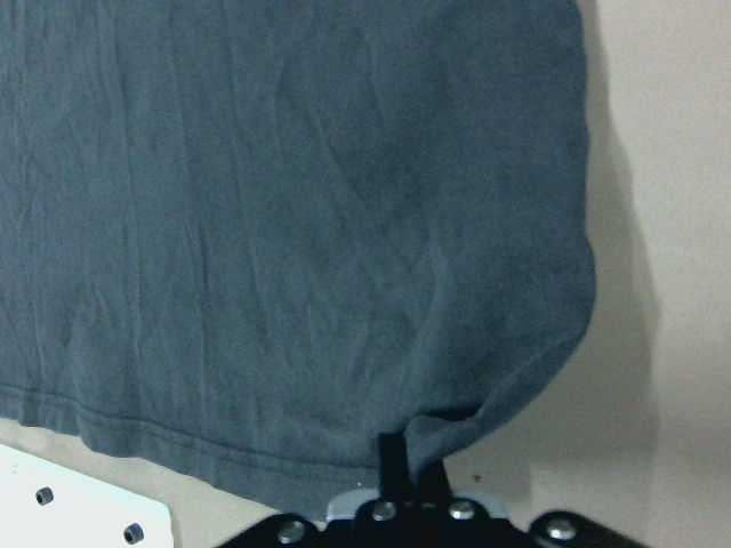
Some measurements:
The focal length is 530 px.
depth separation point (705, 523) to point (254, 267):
0.058 m
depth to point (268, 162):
0.197 m
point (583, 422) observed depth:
0.163 m
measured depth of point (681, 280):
0.146 m
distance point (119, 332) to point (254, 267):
0.102 m
